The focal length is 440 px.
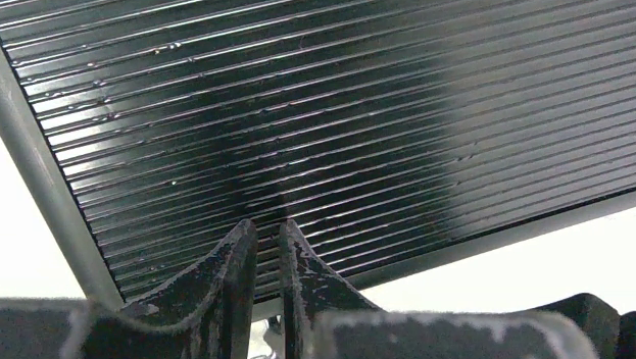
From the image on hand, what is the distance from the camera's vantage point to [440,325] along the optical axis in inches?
1.38

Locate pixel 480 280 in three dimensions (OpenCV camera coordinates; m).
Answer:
(0.103, 0.065, 0.291)

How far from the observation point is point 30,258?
7.80 inches

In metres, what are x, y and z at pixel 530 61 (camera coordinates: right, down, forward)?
(0.091, -0.051, 0.195)

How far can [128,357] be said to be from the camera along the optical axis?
41 mm

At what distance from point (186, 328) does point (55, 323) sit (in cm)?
2.4

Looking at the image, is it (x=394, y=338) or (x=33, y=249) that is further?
(x=33, y=249)

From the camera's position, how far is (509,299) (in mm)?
307

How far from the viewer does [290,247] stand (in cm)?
11.0

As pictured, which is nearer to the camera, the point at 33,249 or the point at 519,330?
the point at 519,330

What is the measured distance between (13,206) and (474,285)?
263 millimetres

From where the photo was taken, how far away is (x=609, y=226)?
30.1 cm

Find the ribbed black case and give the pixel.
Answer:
[364, 79]

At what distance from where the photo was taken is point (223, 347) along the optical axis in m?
0.081

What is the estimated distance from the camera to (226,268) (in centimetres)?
9.5

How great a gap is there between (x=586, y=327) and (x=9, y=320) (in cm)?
13.7
